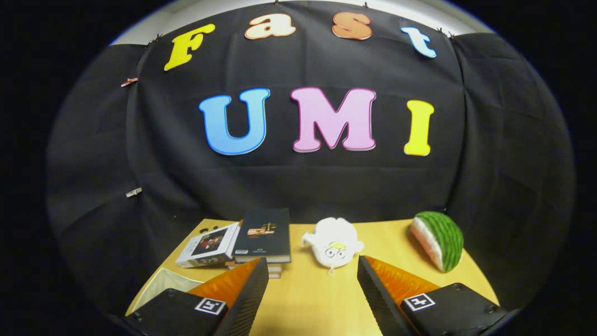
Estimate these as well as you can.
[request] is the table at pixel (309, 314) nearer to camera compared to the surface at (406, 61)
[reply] Yes.
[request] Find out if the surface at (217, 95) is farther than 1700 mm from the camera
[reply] No.
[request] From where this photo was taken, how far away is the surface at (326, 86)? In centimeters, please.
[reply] 65.6 cm.
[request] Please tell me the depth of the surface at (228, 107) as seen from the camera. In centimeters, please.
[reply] 69.9 cm.
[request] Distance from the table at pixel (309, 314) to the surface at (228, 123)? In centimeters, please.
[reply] 81.5 cm.
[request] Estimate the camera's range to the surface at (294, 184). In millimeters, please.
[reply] 794 mm.
